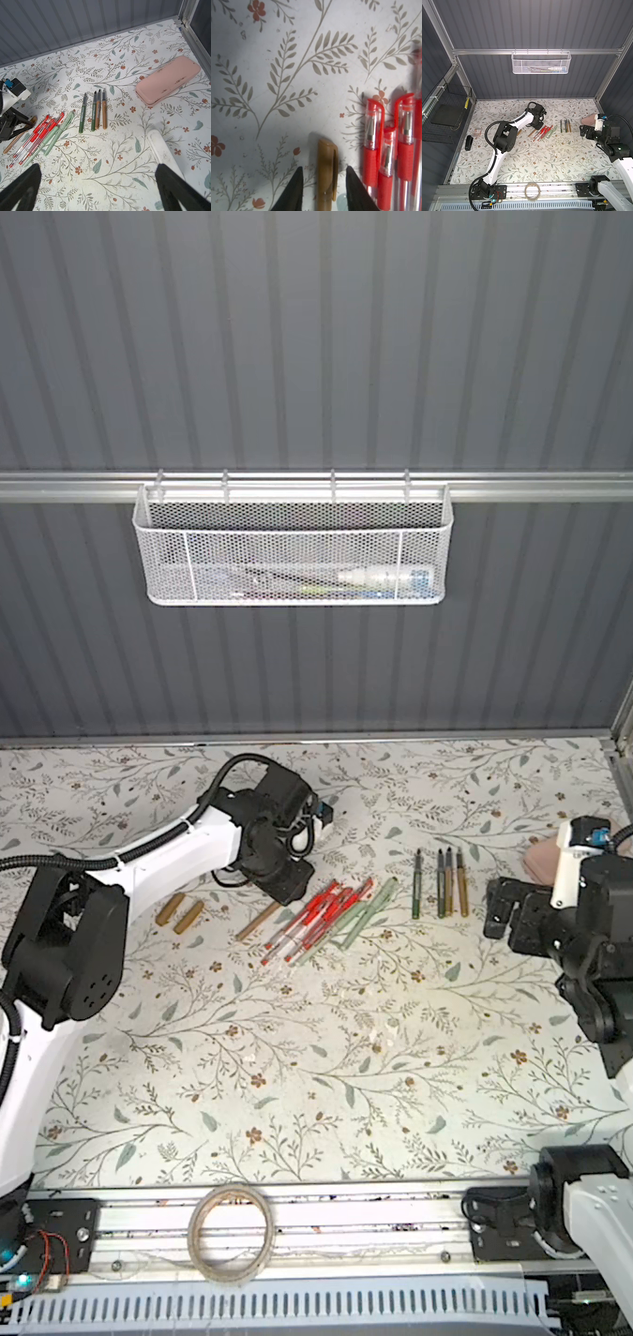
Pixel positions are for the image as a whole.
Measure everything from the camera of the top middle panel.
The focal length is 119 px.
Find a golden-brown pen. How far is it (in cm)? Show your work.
Position in the image: (326, 183)
Edges: (317, 174), (337, 174)
Size in pixels = 337 - 317 = 20 px
Physical size ≈ 1.7 cm
Depth = focal length * physical size / size in pixels = 119 * 1.7 / 20 = 10.1 cm
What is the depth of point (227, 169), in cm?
10.1
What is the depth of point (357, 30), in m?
0.089
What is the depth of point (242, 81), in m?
0.092
